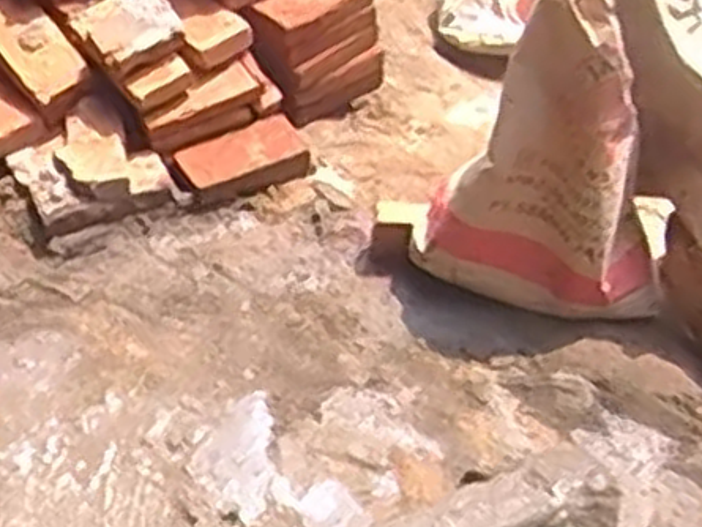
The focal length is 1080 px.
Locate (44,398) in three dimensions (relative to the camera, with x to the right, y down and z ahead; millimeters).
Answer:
(-385, 170, 1361)

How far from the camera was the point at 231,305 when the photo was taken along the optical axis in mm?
1474

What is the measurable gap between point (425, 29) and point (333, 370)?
83.6cm

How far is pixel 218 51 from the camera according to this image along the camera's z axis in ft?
5.166

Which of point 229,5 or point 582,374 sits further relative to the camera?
point 229,5

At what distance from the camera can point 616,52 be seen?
1.229 metres

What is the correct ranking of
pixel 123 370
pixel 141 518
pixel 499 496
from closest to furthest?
pixel 499 496 < pixel 141 518 < pixel 123 370

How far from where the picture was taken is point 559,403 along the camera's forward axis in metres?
1.405

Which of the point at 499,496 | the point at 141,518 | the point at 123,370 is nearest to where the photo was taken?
the point at 499,496

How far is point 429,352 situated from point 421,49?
72.3 cm

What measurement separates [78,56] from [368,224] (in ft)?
1.586

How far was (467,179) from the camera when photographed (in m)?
1.405

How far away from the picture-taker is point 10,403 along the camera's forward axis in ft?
4.443

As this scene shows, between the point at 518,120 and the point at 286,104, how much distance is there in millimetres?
459

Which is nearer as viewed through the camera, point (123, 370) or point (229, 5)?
point (123, 370)

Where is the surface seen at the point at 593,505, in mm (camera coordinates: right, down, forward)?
(123, 123, 542)

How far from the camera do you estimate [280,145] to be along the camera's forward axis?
63.84 inches

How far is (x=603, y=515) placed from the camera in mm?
545

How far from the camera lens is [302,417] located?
1.355 m

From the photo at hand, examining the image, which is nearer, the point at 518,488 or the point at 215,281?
the point at 518,488

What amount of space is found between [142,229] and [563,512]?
1073 mm

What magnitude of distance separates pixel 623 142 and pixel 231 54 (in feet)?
1.973

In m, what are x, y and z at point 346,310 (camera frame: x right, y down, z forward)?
(-0.006, 0.064, 1.481)
